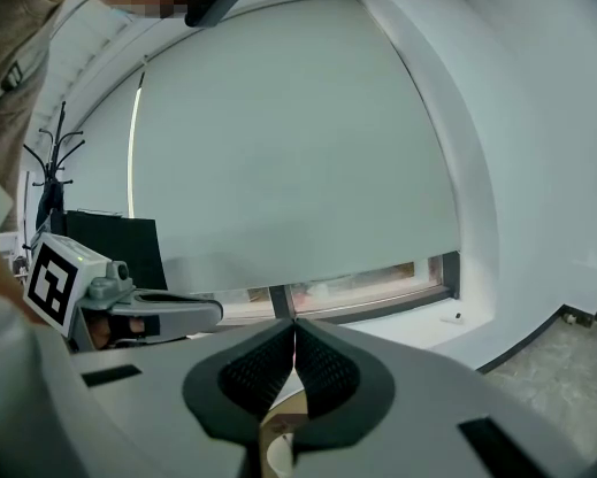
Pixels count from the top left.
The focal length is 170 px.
Point <420, 338>: more than 30 centimetres from the lens or not?
Answer:
yep
From where this photo was taken, how far away is point <364, 166> in cm? Leave out the unit.
Answer:
66.7
Depth estimate for point <171, 231>, please. In cm, please. Leave out the unit.
Answer:
78.4
Could you estimate how far point <282, 81> is from the camera in cm? Leave out the unit.
Answer:
67.9
What is the Euclidean distance between point <442, 120> and point <364, 166> in cm? Leave out the unit.
Answer:
47.2
Please determine how far apart point <282, 81> and point <171, 231> are. In cm, please. Leave out the unit.
Answer:
94.4
what is distance between point <330, 305> and point <189, 118>
In cm, please. Leave out the unit.
Answer:
130.4
closest to cam between point <189, 118> and point <442, 120>?
Answer:
point <442, 120>
